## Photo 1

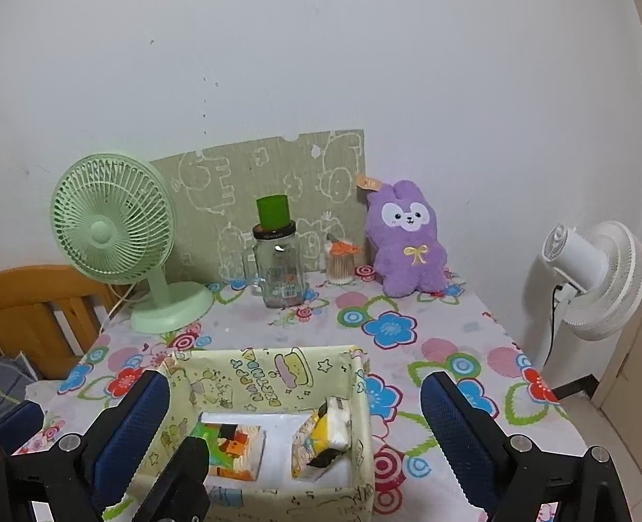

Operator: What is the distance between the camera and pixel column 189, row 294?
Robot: Around 0.581 meters.
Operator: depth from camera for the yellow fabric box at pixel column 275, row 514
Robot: Around 0.162 meters.
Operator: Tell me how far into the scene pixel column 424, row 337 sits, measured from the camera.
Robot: Around 0.437 meters.
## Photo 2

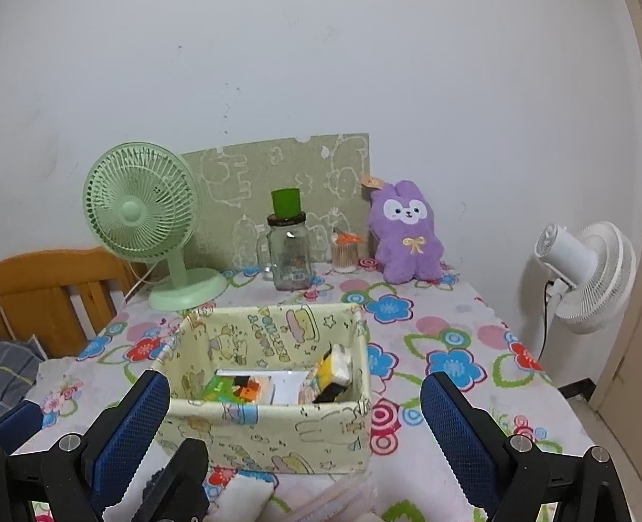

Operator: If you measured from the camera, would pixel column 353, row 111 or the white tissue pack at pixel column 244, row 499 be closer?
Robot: The white tissue pack at pixel column 244, row 499.
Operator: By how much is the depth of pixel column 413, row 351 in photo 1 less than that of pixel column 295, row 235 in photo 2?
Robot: 0.162 meters.
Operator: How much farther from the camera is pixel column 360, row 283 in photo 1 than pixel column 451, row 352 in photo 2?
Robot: 0.211 meters.
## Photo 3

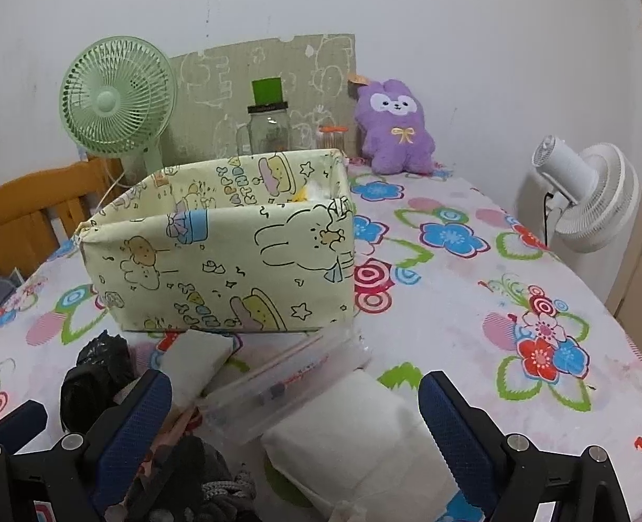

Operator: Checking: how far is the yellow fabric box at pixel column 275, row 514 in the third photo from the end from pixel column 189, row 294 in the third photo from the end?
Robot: Around 0.487 meters.
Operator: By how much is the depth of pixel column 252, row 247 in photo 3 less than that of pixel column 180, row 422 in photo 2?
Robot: 0.034 meters.
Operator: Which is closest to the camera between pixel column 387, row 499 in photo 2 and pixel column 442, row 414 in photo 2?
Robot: Pixel column 442, row 414 in photo 2.
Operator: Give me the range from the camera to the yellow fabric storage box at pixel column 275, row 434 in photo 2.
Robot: Around 0.216 meters.
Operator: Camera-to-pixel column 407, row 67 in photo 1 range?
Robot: Around 0.536 meters.
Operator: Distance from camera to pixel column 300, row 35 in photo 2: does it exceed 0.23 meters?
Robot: Yes.
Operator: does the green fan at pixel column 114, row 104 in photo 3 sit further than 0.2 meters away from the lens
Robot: Yes.
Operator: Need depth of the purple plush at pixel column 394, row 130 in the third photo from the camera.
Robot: Around 0.534 meters.
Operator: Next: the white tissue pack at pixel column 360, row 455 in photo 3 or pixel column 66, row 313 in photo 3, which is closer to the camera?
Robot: The white tissue pack at pixel column 360, row 455 in photo 3.
